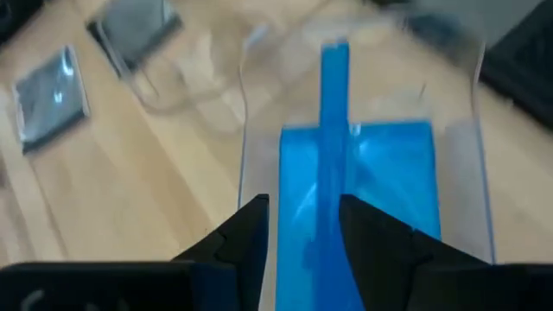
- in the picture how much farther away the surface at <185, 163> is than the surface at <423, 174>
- 0.119 metres
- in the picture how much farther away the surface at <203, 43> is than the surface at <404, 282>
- 0.318 metres
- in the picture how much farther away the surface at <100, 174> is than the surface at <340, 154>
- 0.137 metres
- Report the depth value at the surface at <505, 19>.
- 0.274 metres
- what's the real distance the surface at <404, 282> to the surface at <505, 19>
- 0.330 metres
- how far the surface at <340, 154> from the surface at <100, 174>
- 0.327 metres
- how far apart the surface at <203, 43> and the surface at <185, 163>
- 0.167 metres
